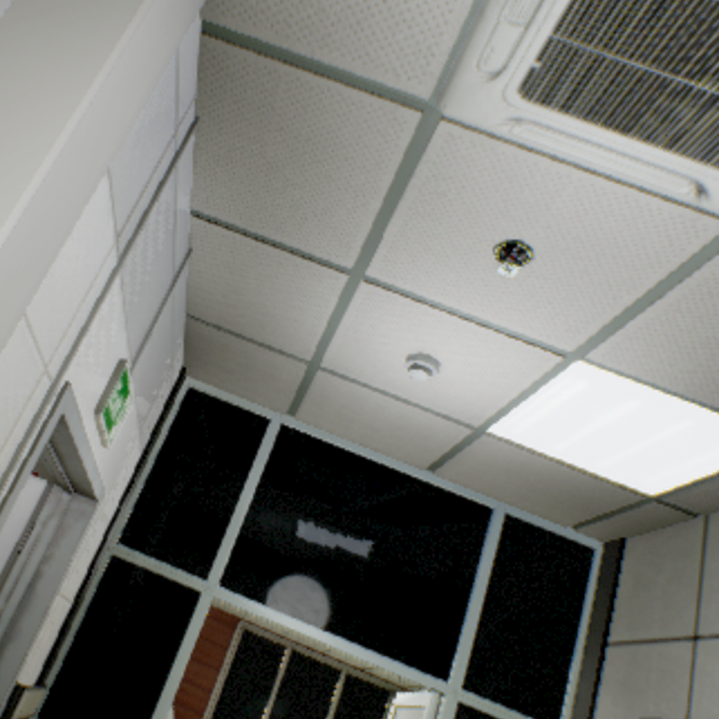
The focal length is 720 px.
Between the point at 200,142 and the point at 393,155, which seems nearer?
the point at 393,155

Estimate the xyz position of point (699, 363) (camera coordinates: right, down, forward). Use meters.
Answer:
(1.29, 0.03, 3.15)

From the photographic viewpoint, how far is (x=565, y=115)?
222 cm

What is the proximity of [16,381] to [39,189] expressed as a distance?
1.97ft

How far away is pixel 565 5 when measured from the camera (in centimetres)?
195

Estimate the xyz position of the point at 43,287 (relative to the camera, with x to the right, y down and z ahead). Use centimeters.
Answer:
(-83, -19, 177)

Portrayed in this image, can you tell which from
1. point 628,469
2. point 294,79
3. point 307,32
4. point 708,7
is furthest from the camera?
point 628,469

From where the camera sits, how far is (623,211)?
2.56 metres

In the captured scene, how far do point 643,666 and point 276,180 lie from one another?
10.8ft

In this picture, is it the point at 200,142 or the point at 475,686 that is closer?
the point at 200,142

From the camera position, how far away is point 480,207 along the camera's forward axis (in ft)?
8.88

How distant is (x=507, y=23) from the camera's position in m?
2.03

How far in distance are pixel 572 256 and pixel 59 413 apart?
1903mm

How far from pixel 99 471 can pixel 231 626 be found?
14.4m

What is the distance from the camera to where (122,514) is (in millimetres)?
4334

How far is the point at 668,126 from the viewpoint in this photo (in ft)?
7.15

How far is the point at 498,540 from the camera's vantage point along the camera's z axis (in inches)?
195

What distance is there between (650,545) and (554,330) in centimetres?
210

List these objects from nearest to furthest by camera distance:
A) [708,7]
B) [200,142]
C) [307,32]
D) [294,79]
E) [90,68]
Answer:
[90,68]
[708,7]
[307,32]
[294,79]
[200,142]

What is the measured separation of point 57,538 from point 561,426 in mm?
2633

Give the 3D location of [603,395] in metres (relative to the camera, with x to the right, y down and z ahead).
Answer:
(1.07, 0.17, 3.55)

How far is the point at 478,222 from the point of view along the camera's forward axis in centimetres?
278

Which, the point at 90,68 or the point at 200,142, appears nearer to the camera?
the point at 90,68
